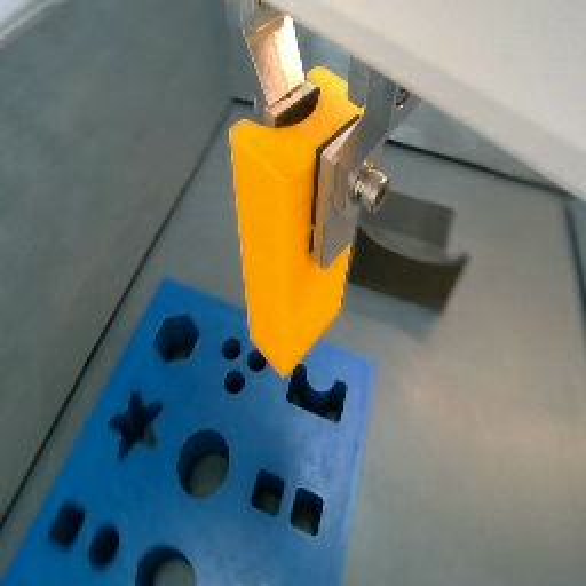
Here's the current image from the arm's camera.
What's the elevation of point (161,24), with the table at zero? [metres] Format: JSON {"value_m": 0.154}
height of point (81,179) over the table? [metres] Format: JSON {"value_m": 0.119}
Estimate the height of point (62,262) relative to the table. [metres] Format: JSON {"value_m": 0.086}
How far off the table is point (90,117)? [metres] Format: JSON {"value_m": 0.147}
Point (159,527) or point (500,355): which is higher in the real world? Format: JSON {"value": "point (159,527)"}
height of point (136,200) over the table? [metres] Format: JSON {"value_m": 0.056}
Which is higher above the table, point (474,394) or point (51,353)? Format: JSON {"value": "point (51,353)"}
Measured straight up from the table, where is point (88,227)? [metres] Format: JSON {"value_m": 0.087}
